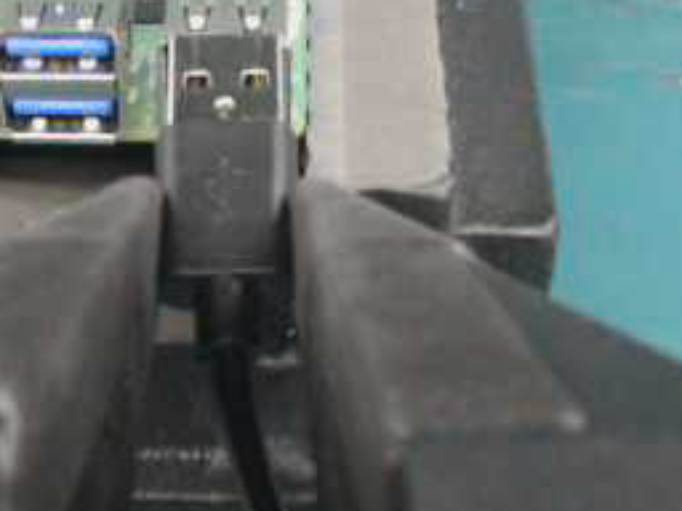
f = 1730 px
Input: Range to the spot at (384, 38)?
Output: ~0.208 metres
Input: Give a pixel on any blue ports, and its distance along the optical axis in m.
Output: (59, 54), 0.184 metres
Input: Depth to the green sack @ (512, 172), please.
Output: I can't see the green sack here.
Input: Give the pixel coordinates of any USB.
Output: (230, 161)
